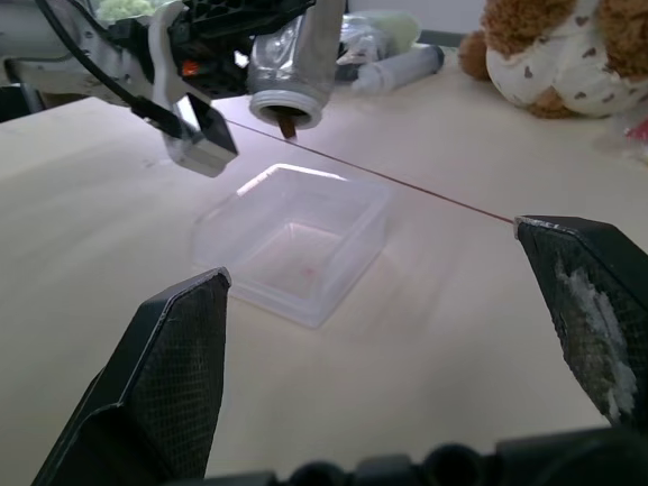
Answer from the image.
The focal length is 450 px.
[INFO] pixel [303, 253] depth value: 312 millimeters
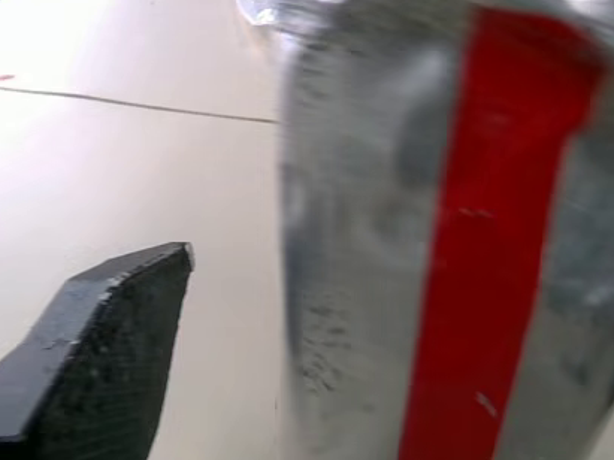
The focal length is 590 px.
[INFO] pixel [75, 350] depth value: 64 millimeters
